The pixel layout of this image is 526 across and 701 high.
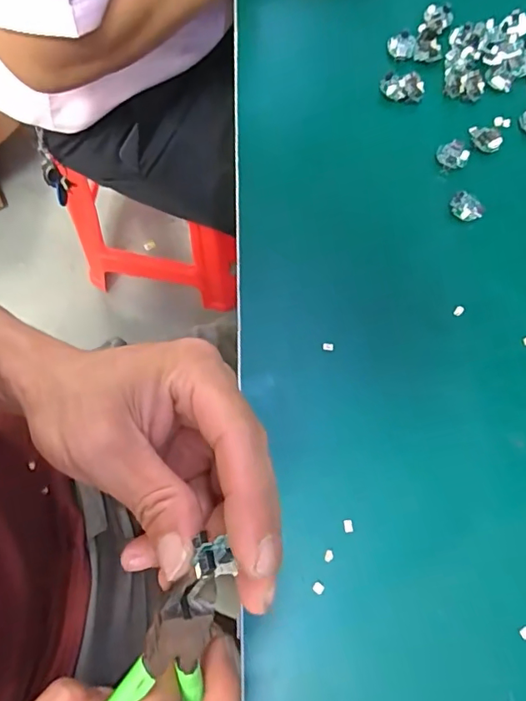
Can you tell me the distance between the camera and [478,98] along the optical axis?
0.415 metres

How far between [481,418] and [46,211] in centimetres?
113.4

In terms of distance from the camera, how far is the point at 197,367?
0.647ft

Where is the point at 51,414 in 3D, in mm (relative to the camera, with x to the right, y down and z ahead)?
(-88, 26, 202)

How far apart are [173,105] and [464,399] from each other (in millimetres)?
449

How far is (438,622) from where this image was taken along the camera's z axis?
307mm

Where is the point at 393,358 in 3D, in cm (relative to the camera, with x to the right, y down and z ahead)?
(9.3, 0.6, 36.2)

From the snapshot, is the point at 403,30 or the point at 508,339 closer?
the point at 508,339

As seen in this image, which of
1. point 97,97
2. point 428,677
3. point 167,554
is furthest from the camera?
point 97,97

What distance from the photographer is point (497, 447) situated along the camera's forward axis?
339 mm

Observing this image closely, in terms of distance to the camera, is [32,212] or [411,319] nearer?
[411,319]

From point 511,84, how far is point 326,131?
0.154 m

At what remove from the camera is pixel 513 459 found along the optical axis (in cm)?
33.8

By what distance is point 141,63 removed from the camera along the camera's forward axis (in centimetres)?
51.5

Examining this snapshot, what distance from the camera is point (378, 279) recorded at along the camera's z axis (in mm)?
383

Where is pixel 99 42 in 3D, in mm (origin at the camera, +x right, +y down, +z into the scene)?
(-122, -230, 364)

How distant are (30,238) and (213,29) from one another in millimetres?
857

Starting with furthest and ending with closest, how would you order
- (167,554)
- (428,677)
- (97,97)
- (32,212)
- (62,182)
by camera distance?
(32,212)
(62,182)
(97,97)
(428,677)
(167,554)

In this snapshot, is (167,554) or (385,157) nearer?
(167,554)

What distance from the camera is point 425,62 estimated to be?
0.423 m

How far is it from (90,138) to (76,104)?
75 mm

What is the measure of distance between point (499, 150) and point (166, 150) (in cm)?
36.0

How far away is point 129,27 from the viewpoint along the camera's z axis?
0.378 m
